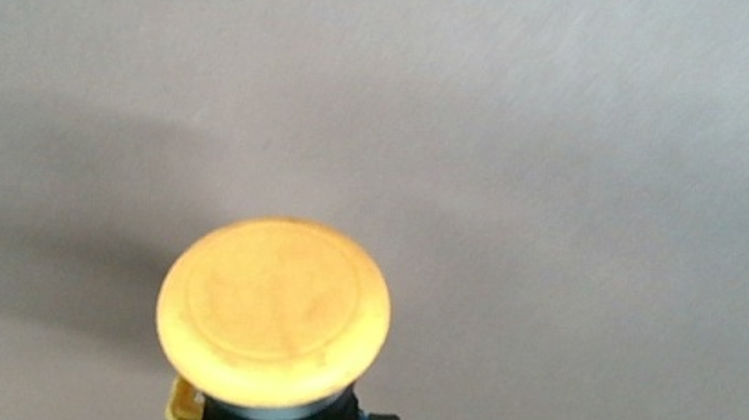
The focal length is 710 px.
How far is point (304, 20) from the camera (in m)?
0.20
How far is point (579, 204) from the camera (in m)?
0.23
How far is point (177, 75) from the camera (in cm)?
20.4
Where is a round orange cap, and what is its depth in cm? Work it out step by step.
Location: (275, 313)
Opposite edges: (157, 320), (389, 320)
Span in pixels = 389 - 157 = 232 px
Real span: about 3.7 cm
Distance from the camera = focal length * real span / span in pixels = 710 * 3.7 / 232 = 11.3 cm
